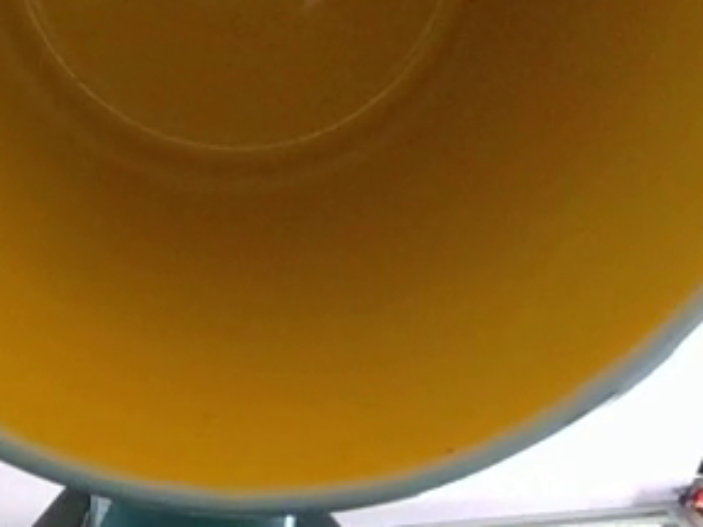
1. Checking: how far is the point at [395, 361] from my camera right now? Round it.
Around 10 cm.
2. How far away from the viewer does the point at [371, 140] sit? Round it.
Approximately 14 cm.
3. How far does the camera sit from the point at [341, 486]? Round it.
Approximately 9 cm.
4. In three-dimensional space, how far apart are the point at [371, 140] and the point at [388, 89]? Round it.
About 1 cm.
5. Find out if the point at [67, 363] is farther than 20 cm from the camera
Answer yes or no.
No.
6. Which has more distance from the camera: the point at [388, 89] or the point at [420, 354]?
Farther: the point at [388, 89]
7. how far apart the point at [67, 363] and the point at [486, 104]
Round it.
My estimate is 6 cm.
